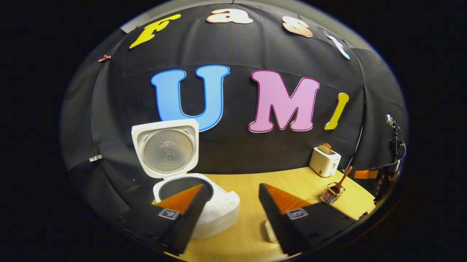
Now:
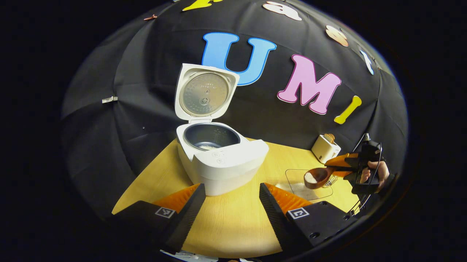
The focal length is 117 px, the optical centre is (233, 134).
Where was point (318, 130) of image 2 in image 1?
[311, 144]
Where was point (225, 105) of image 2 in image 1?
[195, 155]
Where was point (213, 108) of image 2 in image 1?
[183, 162]
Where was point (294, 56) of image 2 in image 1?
[255, 74]
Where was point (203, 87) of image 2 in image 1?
[162, 147]
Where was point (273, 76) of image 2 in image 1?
[236, 108]
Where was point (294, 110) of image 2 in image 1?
[274, 136]
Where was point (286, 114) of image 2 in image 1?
[269, 142]
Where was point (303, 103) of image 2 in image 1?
[281, 127]
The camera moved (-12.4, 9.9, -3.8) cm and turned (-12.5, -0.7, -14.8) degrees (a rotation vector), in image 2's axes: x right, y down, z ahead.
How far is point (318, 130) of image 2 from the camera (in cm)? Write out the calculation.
Match in image 1: (311, 144)
Lens distortion: too large to triangulate
Depth ≈ 64.0 cm
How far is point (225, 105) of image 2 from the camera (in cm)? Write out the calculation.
Match in image 1: (195, 155)
Lens distortion: too large to triangulate
Depth ≈ 50.8 cm
